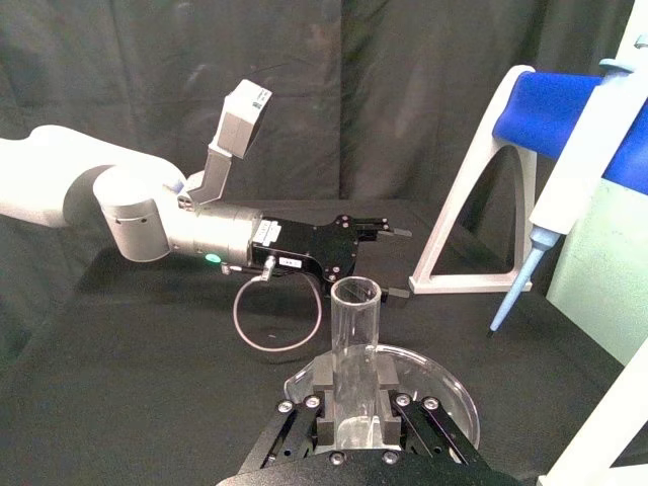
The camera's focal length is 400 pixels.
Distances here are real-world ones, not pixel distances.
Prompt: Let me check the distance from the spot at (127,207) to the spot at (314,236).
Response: Close to 17.0cm.

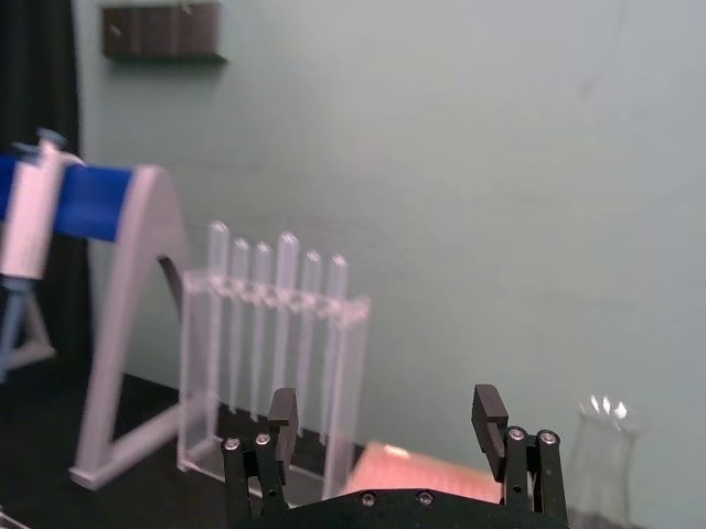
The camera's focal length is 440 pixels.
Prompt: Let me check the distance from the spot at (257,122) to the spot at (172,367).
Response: Close to 55.2cm.

